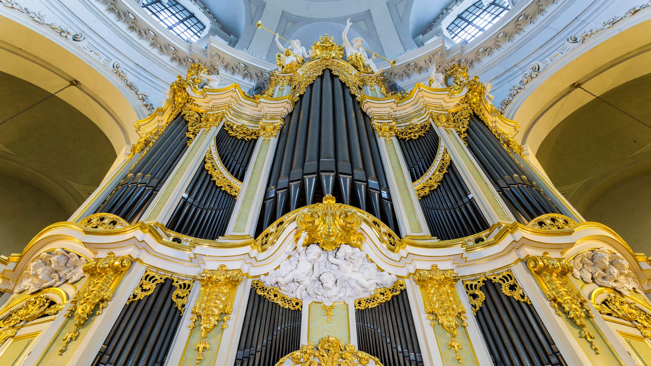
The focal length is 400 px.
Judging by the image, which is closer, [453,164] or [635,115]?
[453,164]

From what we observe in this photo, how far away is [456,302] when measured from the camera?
153 inches

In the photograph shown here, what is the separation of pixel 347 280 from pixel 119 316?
2.13 metres

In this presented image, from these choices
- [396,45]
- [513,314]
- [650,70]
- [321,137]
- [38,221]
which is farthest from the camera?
[396,45]

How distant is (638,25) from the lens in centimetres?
795

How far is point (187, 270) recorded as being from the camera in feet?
13.9

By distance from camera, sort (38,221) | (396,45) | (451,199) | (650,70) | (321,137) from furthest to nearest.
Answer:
(396,45)
(38,221)
(650,70)
(321,137)
(451,199)

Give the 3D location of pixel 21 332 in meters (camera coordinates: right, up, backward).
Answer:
(-2.62, -1.29, -3.45)

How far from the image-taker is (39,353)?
3.11 m

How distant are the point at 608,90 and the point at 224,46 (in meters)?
9.62

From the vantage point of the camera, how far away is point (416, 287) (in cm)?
402

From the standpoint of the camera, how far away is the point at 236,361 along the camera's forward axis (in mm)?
3439

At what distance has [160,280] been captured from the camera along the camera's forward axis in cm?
401

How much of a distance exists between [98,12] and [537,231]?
34.8ft

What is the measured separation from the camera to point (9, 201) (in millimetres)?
10008

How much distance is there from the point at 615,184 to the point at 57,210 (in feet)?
47.1

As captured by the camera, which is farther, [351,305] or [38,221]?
[38,221]

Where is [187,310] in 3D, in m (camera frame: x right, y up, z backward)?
(-1.30, -1.21, -3.77)

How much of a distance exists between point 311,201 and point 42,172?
854 cm

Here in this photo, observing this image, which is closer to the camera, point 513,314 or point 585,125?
point 513,314

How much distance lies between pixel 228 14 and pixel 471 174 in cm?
1173

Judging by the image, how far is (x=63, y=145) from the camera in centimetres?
977

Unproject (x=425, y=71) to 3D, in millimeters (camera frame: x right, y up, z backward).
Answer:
(2898, 3243, -11648)
